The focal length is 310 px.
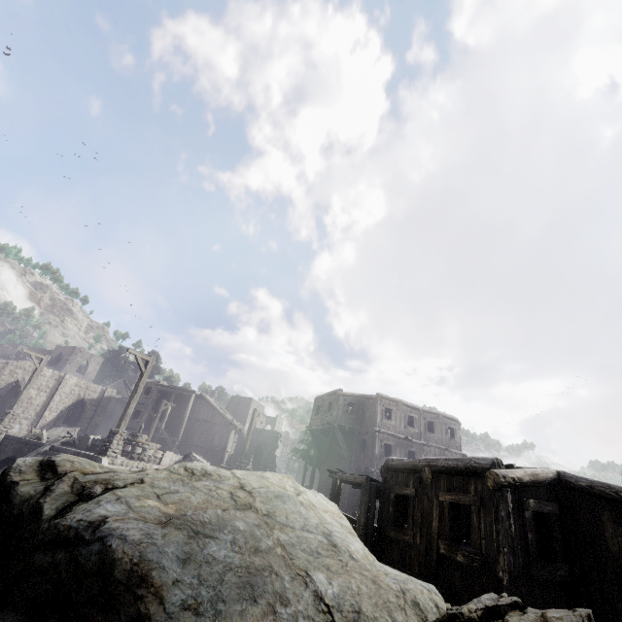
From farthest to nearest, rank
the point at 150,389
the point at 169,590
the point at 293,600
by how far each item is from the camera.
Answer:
the point at 150,389 → the point at 293,600 → the point at 169,590

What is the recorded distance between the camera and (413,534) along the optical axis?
9.05m

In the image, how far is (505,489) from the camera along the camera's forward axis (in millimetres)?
7371

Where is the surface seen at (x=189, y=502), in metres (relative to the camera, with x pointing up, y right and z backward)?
(-2.72, -1.73, -4.41)

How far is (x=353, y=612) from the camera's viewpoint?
152 inches

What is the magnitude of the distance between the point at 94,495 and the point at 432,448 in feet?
88.7

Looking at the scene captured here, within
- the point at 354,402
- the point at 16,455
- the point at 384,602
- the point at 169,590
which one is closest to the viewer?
the point at 169,590

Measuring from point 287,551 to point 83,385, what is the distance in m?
41.3

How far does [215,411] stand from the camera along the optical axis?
3856cm

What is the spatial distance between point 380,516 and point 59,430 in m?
19.9

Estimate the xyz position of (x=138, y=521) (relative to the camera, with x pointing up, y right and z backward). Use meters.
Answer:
(-2.31, -1.89, -3.41)

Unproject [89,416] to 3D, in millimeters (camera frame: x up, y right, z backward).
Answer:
(-12344, -25883, -36406)

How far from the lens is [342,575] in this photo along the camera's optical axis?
14.1 feet

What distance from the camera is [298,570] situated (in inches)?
159

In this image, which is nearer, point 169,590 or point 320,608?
point 169,590

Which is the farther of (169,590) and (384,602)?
(384,602)

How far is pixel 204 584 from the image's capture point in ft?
10.5

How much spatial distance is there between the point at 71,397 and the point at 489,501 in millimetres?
41711

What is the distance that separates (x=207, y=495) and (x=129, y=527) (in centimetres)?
172

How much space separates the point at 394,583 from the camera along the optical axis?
183 inches

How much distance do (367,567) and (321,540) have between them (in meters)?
0.78

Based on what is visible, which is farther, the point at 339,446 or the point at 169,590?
the point at 339,446

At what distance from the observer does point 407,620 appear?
4180 millimetres
